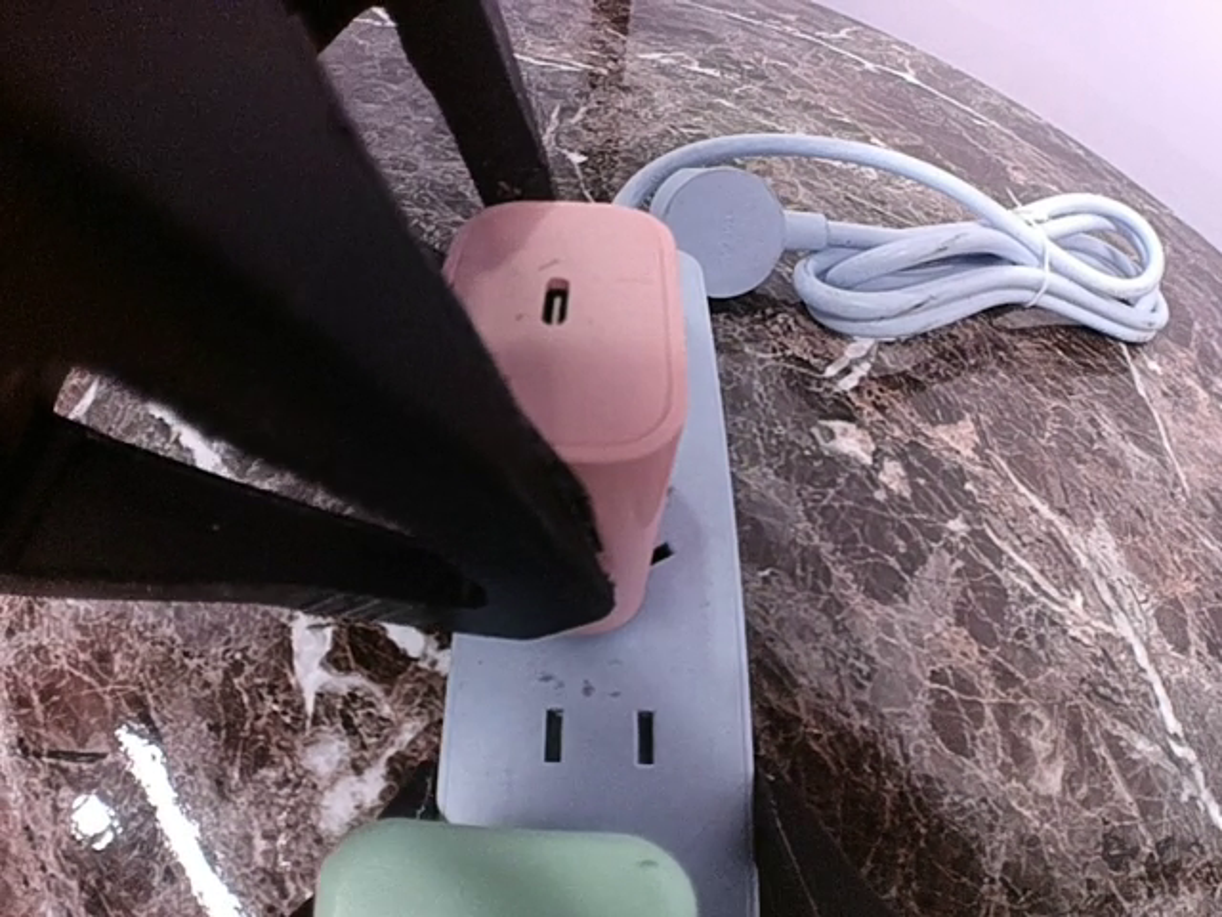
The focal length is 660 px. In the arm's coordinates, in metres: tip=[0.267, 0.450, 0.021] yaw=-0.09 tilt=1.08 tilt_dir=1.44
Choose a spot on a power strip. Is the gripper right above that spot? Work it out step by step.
Power strip: pixel (617, 730)
Where the gripper would land: (596, 792)
Gap right in the picture ≈ 0.001 m
Gap up in the picture ≈ 0.006 m
Picture right, in the arm's axes = (cos(yaw), sin(yaw)) = (cos(-0.09), sin(-0.09)) = (0.996, -0.090)
Picture up, in the arm's axes = (-sin(yaw), cos(yaw)) = (0.090, 0.996)
Move = gap right × picture right + gap up × picture up = 0.001 × (0.996, -0.090) + 0.006 × (0.090, 0.996) = (0.002, 0.006) m
Target = tip + move = (0.267, 0.450) + (0.002, 0.006) = (0.269, 0.456) m
Length of the move = √(0.002² + 0.006²) = 0.006 m
Lined up (within 0.02 m)? 0.006 < 0.02, so yes
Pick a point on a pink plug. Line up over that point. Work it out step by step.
Pink plug: pixel (569, 295)
Where the gripper would land: (596, 792)
Gap right in the picture ≈ -0.007 m
Gap up in the picture ≈ 0.042 m
Picture right, in the arm's axes = (cos(yaw), sin(yaw)) = (cos(-0.09), sin(-0.09)) = (0.996, -0.090)
Picture up, in the arm's axes = (-sin(yaw), cos(yaw)) = (0.090, 0.996)
Move = gap right × picture right + gap up × picture up = -0.007 × (0.996, -0.090) + 0.042 × (0.090, 0.996) = (-0.003, 0.042) m
Target = tip + move = (0.267, 0.450) + (-0.003, 0.042) = (0.264, 0.492) m
Length of the move = √((-0.003)² + 0.042²) = 0.042 m
Lined up already (within 0.02 m)? 0.042 ≥ 0.02, so no
